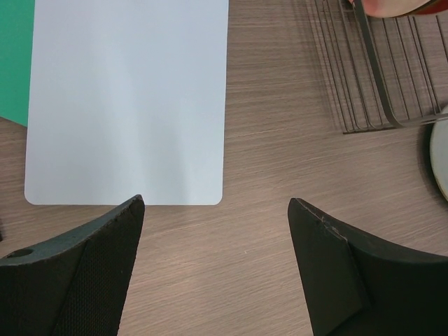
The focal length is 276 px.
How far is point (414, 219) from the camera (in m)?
0.46
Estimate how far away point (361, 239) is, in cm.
8.9
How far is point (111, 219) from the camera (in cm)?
10.8
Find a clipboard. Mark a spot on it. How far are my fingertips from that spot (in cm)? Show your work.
Where the fingertips would meet: at (218, 202), depth ≈ 14.9 cm
Clipboard: at (127, 98), depth ≈ 32.2 cm
Ahead = object depth - fingertip depth = 32.2 - 14.9 = 17.3 cm
Right of the fingertips ≈ -11.1 cm
Down from the fingertips ≈ -10.2 cm
Straight-line distance = √(ahead² + right² + down²) = √(17.3² + (-11.1)² + (-10.2)²) = 22.9 cm
